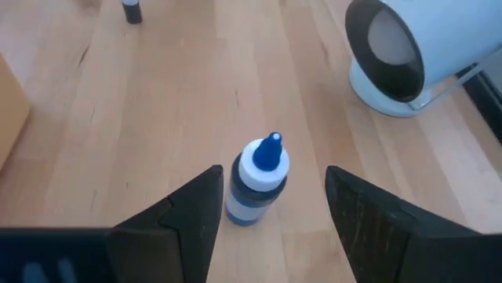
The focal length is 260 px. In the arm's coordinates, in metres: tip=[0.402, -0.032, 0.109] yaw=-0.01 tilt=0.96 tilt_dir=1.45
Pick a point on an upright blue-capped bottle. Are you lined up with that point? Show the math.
Upright blue-capped bottle: at (256, 182)
Where the gripper would land if lowered vertically: (244, 243)
Gap right in the image ≈ -0.004 m
Gap up in the image ≈ 0.012 m
Image right, in the arm's axes = (cos(yaw), sin(yaw)) = (cos(-0.01), sin(-0.01)) = (1.000, -0.010)
Image up, in the arm's axes = (-sin(yaw), cos(yaw)) = (0.010, 1.000)
Move = gap right · image right + gap up · image up = -0.004 · (1.000, -0.010) + 0.012 · (0.010, 1.000) = (-0.004, 0.012) m
Goal = tip + move = (0.402, -0.032) + (-0.004, 0.012) = (0.398, -0.020) m
Length of the move = √((-0.004)² + 0.012²) = 0.013 m
Lined up (within 0.02 m)? 0.013 < 0.02, so yes
